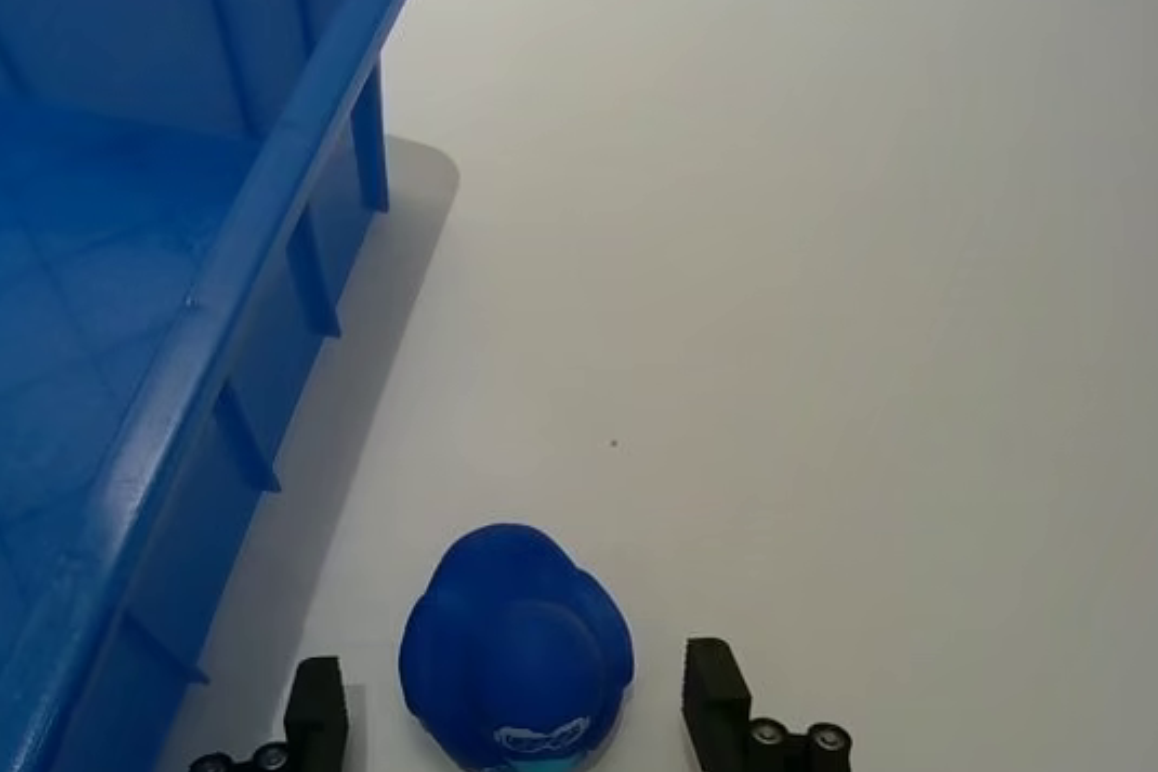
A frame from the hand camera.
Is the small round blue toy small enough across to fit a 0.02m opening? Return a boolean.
False
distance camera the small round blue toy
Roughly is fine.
0.15m
